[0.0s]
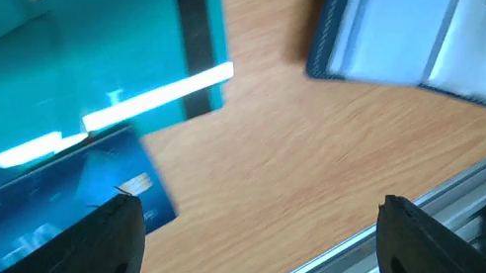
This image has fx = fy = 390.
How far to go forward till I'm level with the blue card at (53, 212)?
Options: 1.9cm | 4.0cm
4.0cm
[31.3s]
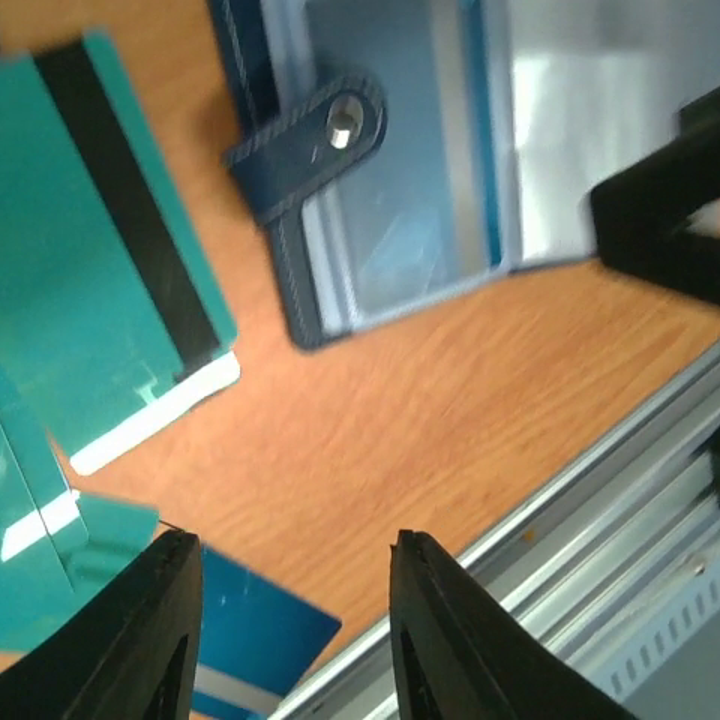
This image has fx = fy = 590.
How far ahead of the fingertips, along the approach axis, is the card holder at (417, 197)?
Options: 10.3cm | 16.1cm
10.3cm
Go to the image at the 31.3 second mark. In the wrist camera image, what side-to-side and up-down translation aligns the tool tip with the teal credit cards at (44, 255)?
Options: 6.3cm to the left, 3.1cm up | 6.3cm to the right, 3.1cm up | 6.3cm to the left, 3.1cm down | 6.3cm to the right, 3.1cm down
6.3cm to the left, 3.1cm up
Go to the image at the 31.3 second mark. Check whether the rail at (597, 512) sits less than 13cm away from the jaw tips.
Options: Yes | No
No
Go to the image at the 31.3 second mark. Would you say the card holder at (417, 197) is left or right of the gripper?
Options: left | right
right
